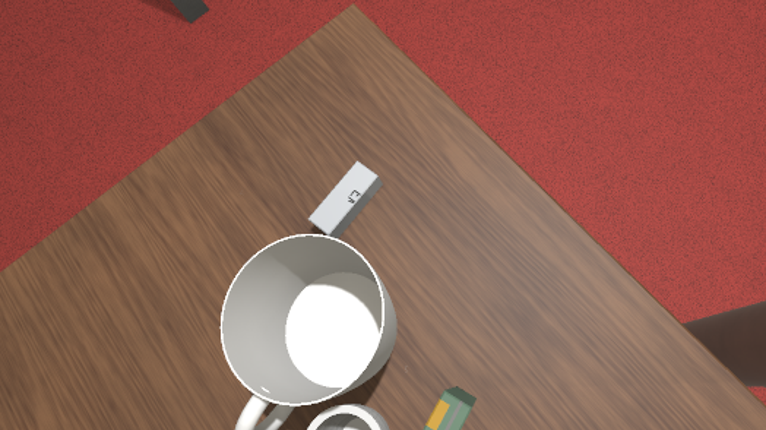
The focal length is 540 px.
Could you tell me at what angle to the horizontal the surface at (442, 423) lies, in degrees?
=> Around 0°
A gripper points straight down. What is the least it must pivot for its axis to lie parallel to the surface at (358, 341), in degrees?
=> Around 90°
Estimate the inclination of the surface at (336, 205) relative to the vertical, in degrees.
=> Around 90°
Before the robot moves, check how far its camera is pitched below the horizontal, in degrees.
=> Around 70°
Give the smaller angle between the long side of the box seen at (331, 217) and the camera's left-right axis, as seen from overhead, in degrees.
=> Around 50°
